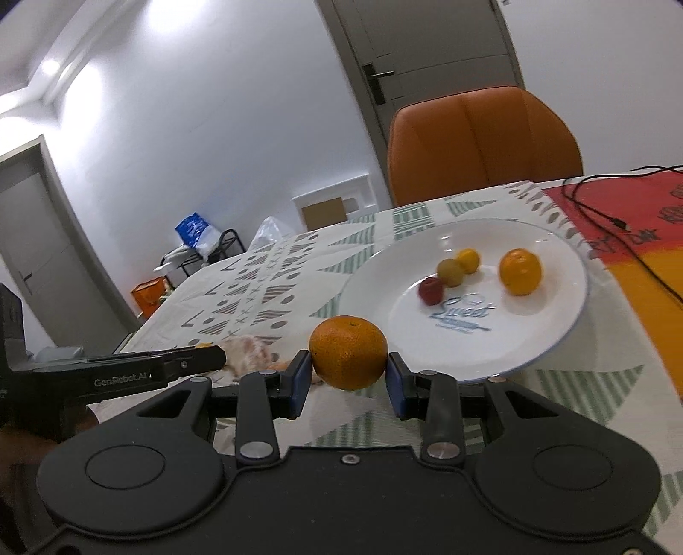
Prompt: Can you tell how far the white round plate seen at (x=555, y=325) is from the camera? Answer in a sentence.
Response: The camera is separated from the white round plate seen at (x=555, y=325) by 177 mm.

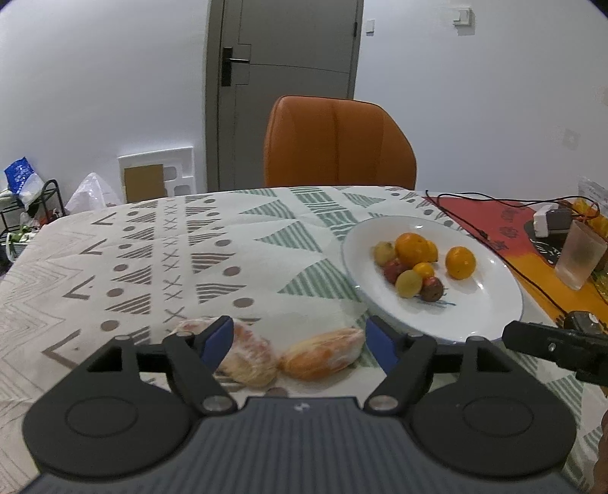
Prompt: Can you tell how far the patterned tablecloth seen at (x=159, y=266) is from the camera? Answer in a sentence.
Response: The camera is separated from the patterned tablecloth seen at (x=159, y=266) by 278 mm.

